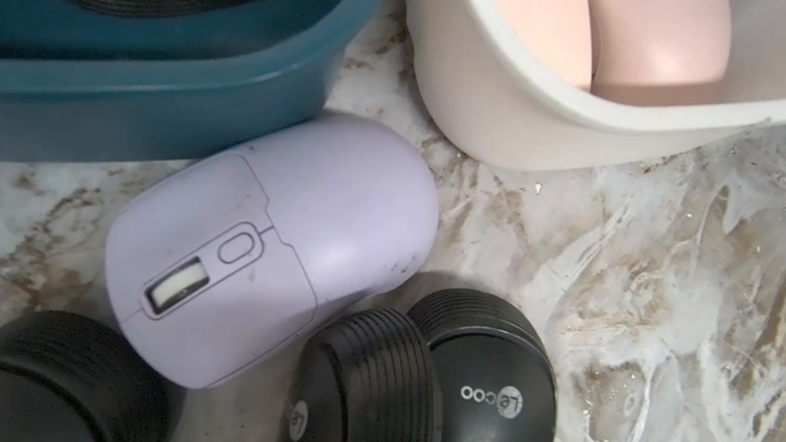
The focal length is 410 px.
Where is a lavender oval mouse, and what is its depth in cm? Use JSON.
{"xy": [293, 225], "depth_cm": 11.1}
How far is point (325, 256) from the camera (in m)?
0.12
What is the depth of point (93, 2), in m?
0.13
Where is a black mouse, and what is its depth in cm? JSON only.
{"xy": [494, 371], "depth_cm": 12.4}
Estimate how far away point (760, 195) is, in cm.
19.4
